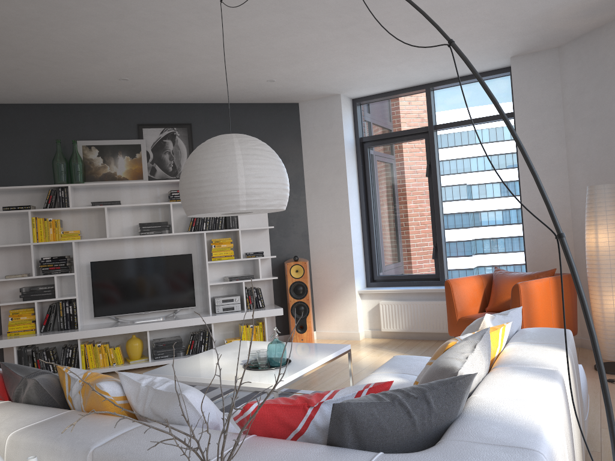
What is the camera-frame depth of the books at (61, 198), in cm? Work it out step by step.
Opposite edges: (60, 187), (61, 207)
Physical span across the view ≈ 21.5 cm
Span in pixels = √((61 − 60)² + (207 − 187)²) = 20 px
Focal length ≈ 530 px
Distance = focal length × physical span ÷ span in pixels = 530 × 21.5 ÷ 20 = 569.8 cm
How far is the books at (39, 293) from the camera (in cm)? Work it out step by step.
Opposite edges: (20, 294), (55, 291)
Physical span across the view ≈ 37.9 cm
Span in pixels = √((55 − 20)² + (294 − 291)²) = 35 px
Distance = focal length × physical span ÷ span in pixels = 530 × 37.9 ÷ 35 = 573.9 cm
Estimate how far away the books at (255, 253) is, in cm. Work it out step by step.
Opposite edges: (244, 254), (263, 253)
Physical span across the view ≈ 23.0 cm
Span in pixels = √((263 − 244)² + (254 − 253)²) = 19 px
Distance = focal length × physical span ÷ span in pixels = 530 × 23.0 ÷ 19 = 641.6 cm
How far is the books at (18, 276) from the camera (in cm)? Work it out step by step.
Opposite edges: (5, 277), (31, 274)
Physical span across the view ≈ 28.2 cm
Span in pixels = √((31 − 5)² + (277 − 274)²) = 26 px
Distance = focal length × physical span ÷ span in pixels = 530 × 28.2 ÷ 26 = 574.8 cm
